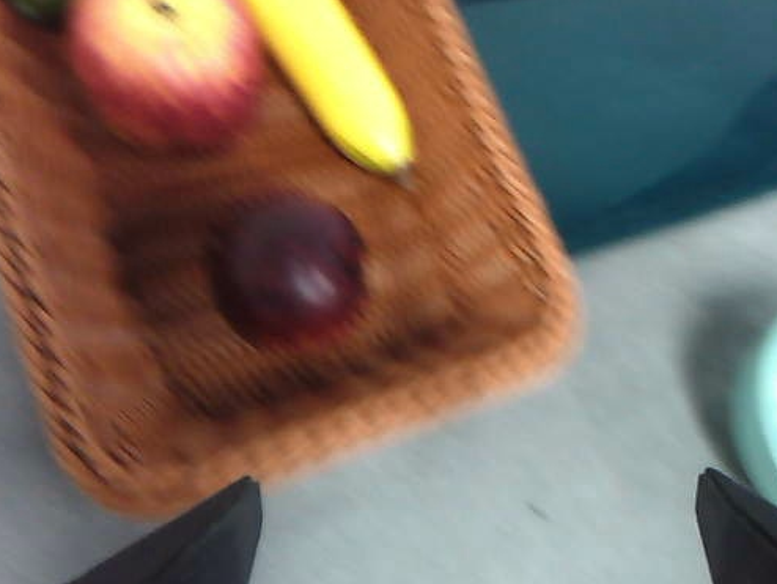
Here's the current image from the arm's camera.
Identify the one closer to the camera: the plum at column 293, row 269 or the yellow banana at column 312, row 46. The plum is nearer.
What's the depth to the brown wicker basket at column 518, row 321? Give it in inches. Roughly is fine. I'd say 12 in.
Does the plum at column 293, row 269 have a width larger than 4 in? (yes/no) no
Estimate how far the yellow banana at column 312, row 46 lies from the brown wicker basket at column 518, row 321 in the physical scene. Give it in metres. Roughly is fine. I get 0.14 m.
